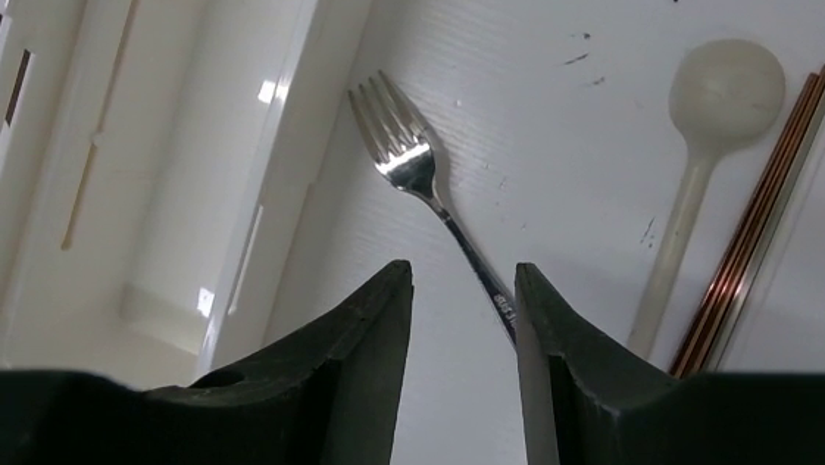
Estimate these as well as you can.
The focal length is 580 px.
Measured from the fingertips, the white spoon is 15.3 cm away.
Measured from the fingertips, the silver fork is 13.8 cm away.
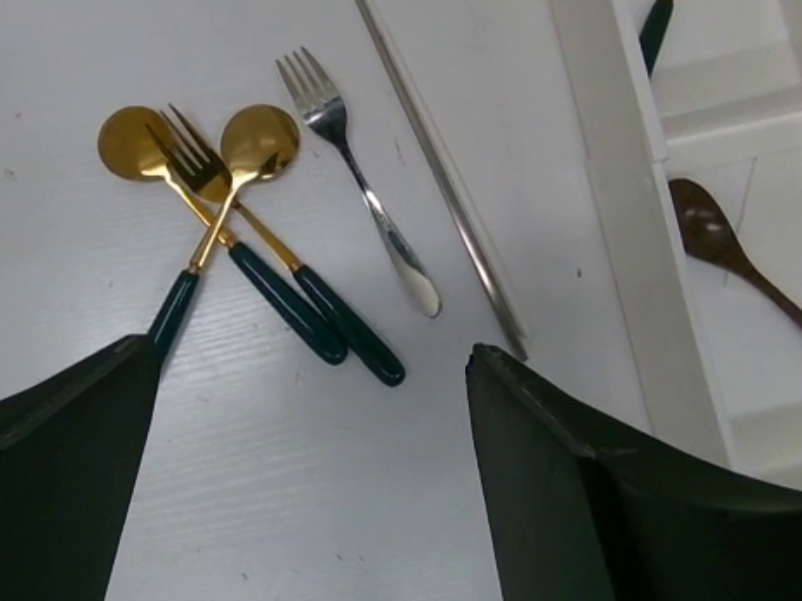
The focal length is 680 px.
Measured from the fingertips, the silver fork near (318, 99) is 24.9 cm away.
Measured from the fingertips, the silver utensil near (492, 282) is 23.6 cm away.
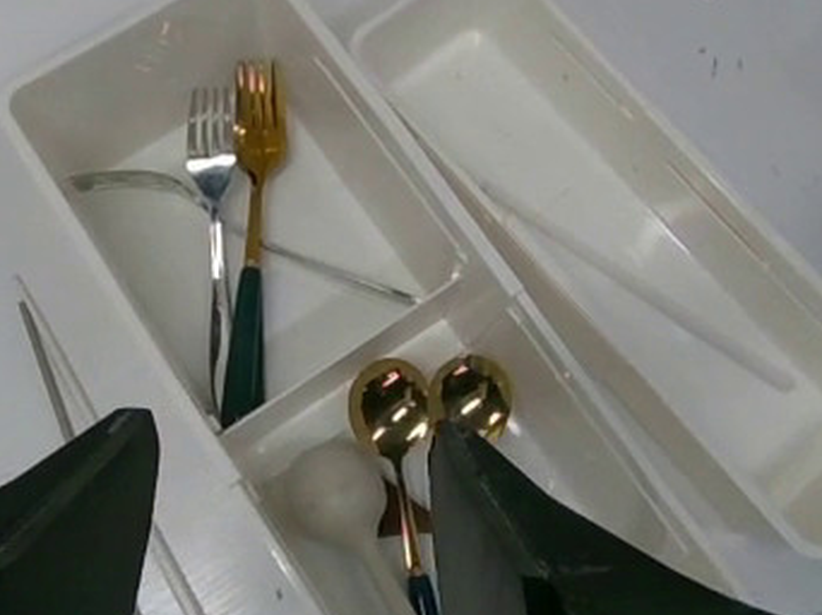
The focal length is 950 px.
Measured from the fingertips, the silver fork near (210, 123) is 35.0 cm away.
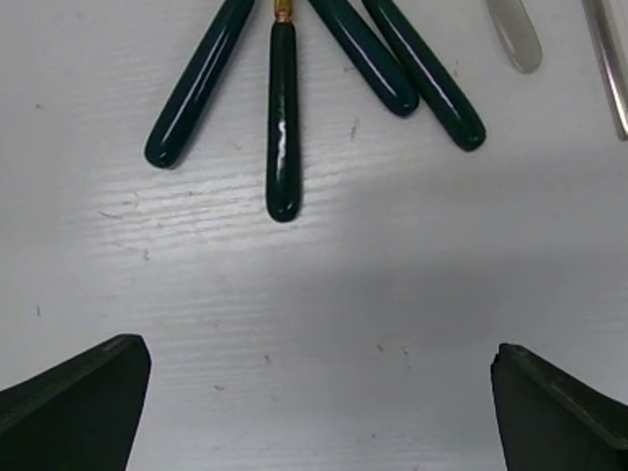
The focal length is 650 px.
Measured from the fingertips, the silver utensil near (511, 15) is 19.8 cm away.
